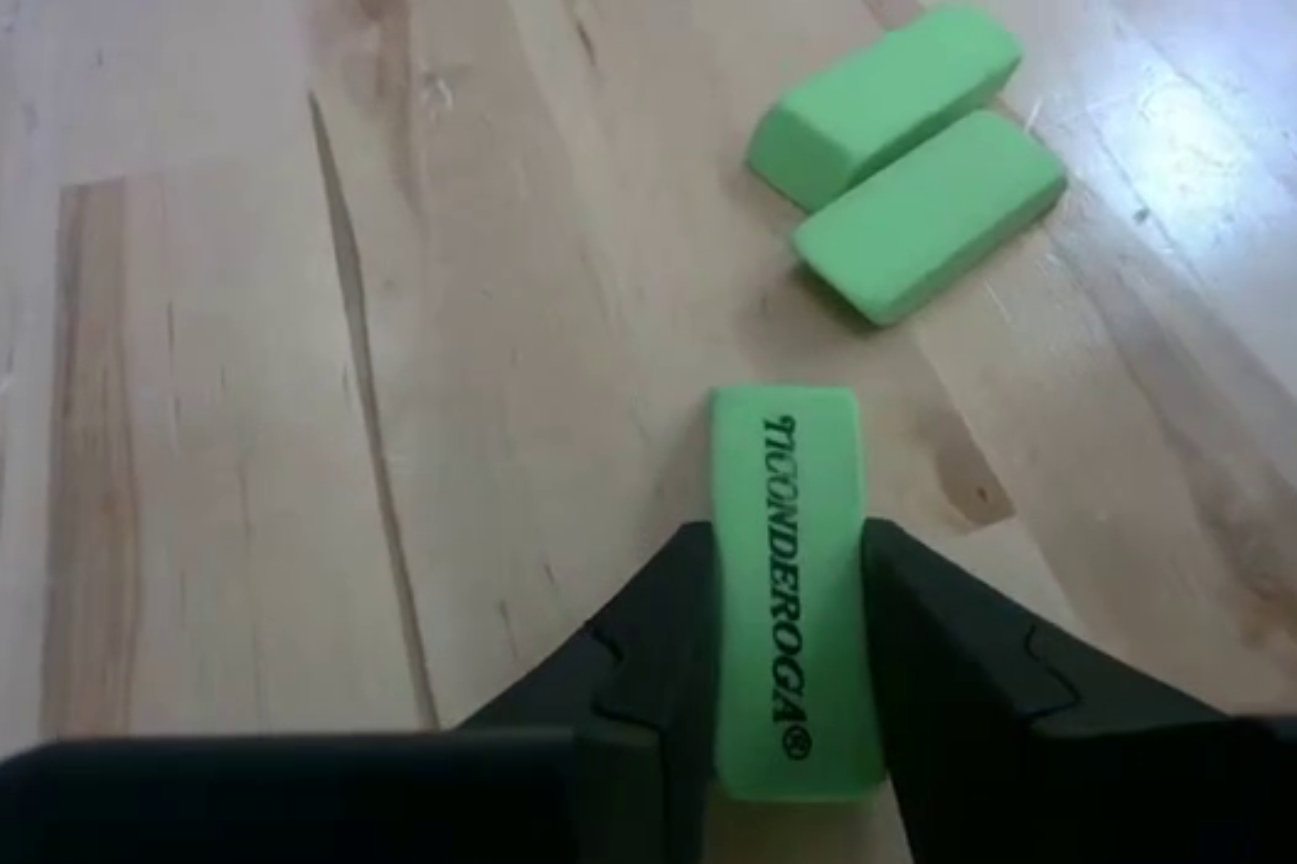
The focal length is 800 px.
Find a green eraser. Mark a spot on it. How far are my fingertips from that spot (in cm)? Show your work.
Where the fingertips would meet: pixel (801, 565), depth ≈ 10.9 cm
Green eraser: pixel (788, 584), depth ≈ 9.9 cm
Ahead = object depth - fingertip depth = 9.9 - 10.9 = -1.0 cm
Right of the fingertips ≈ -0.2 cm
Down from the fingertips ≈ 0.1 cm
Straight-line distance = √(ahead² + right² + down²) = √((-1.0)² + (-0.2)² + 0.1²) = 1.0 cm
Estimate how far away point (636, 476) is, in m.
0.115
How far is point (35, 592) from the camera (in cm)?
10.2
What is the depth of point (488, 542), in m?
0.109
